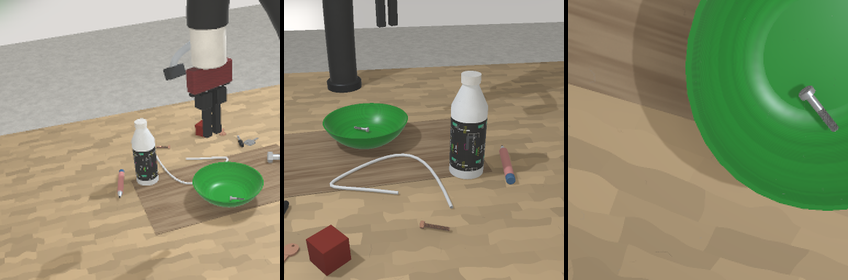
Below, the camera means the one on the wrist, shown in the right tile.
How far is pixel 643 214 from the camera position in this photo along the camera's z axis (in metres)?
0.34

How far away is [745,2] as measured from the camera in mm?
287

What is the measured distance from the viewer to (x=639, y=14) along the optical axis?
0.981 feet

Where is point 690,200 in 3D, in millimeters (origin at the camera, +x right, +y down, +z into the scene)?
(-11, 39, 339)

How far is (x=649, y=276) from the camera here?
1.165ft

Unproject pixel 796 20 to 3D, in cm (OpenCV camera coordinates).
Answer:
(5.0, -6.8, 30.2)

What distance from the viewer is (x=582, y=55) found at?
304mm

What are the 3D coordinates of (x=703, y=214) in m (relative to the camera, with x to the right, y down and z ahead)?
(-0.003, 0.049, 0.343)

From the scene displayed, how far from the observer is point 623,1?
0.972 feet

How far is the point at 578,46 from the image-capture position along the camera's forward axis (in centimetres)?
30.2

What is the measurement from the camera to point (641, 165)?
0.33 meters

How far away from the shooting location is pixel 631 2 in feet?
0.97
